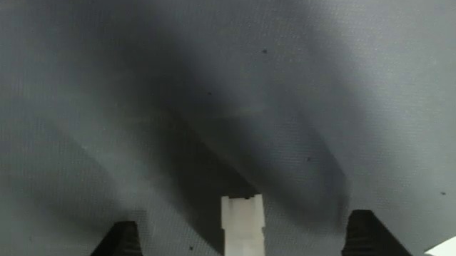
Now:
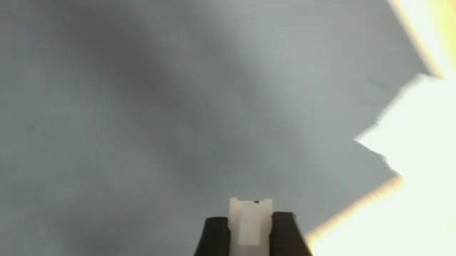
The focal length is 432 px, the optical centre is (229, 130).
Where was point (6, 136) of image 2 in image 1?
out of view
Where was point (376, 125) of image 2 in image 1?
out of view
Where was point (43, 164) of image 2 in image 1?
out of view
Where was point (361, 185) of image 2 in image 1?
out of view
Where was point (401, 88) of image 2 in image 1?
out of view
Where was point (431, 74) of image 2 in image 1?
out of view
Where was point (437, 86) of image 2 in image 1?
out of view
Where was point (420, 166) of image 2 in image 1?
out of view
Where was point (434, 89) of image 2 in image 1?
out of view
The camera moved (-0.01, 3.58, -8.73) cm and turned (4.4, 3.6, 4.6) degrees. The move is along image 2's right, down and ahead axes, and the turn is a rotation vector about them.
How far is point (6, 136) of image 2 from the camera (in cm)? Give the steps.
Same point in image 1: out of view, so can't triangulate
Depth by eye ≈ 19.5 cm
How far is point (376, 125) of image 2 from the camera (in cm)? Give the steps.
Same point in image 1: out of view, so can't triangulate
Depth by eye ≈ 21.4 cm
